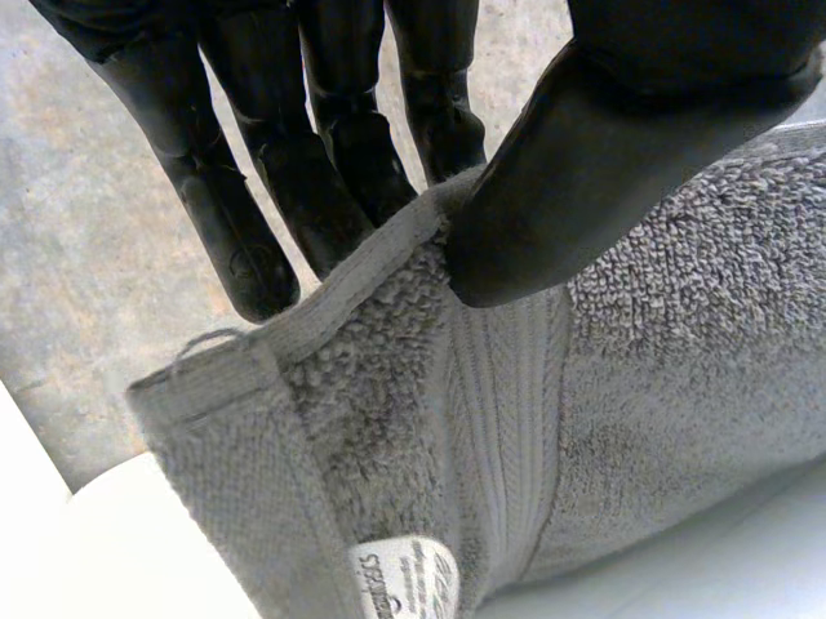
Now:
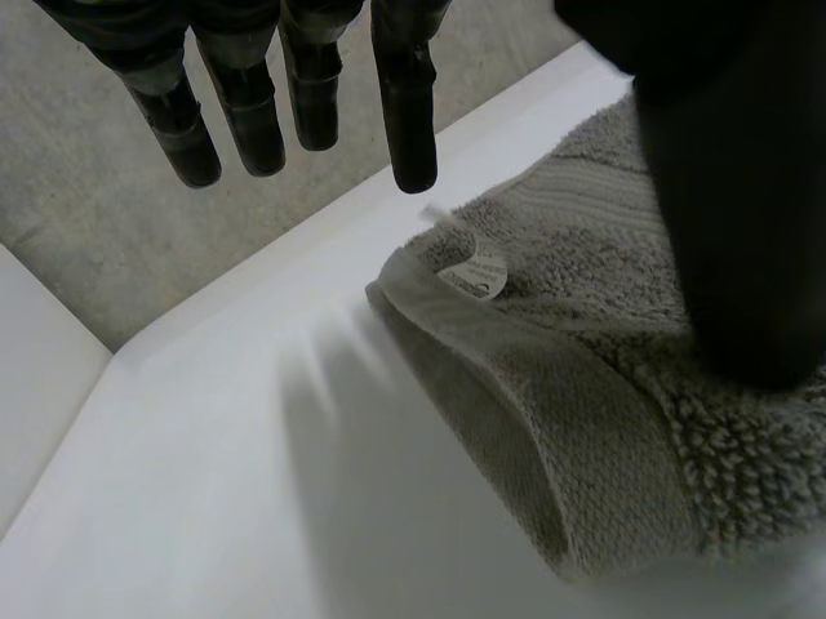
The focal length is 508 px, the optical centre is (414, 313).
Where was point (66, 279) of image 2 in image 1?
[51, 424]
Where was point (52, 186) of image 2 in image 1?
[64, 351]
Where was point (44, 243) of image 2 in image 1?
[43, 393]
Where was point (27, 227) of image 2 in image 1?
[33, 380]
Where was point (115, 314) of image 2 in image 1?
[83, 456]
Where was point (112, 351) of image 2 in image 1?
[72, 490]
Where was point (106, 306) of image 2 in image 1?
[78, 449]
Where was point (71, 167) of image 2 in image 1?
[84, 338]
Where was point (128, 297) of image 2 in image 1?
[99, 444]
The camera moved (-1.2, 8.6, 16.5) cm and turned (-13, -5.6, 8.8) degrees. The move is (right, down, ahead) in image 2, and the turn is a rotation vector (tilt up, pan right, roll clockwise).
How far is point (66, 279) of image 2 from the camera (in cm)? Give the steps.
Match in image 1: (51, 424)
Lens distortion: small
With the camera's turn undone = (51, 424) rotated by (13, 5.6, -8.8) degrees = (142, 350)
Parallax in x = 142 - 66 = 76 px
Pixels from centre = 142 - 414 = -272 px
Depth = (focal length × move right - pixels from centre × move ahead) / parallax = (508 × (-1.2) - (-272) × 16.5) / 76 = (-609.6 - (-4488)) / 76 = 3878.4 / 76 = 51.0 cm
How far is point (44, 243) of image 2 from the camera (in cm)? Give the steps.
Match in image 1: (43, 393)
Lens distortion: small
With the camera's turn undone = (43, 393) rotated by (13, 5.6, -8.8) degrees = (127, 324)
Parallax in x = 127 - 44 = 83 px
Pixels from centre = 127 - 414 = -287 px
Depth = (focal length × move right - pixels from centre × move ahead) / parallax = (508 × (-1.2) - (-287) × 16.5) / 83 = (-609.6 - (-4735.5)) / 83 = 4125.9 / 83 = 49.7 cm
